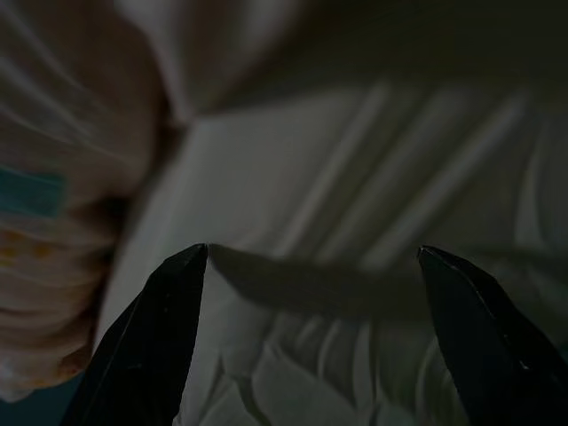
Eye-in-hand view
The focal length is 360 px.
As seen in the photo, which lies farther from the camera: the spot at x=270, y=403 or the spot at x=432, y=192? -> The spot at x=270, y=403.
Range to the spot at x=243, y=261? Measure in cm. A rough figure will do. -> 12 cm.
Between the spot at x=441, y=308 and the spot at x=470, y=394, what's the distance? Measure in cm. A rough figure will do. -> 2 cm.
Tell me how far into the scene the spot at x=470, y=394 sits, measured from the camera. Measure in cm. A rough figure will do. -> 9 cm.
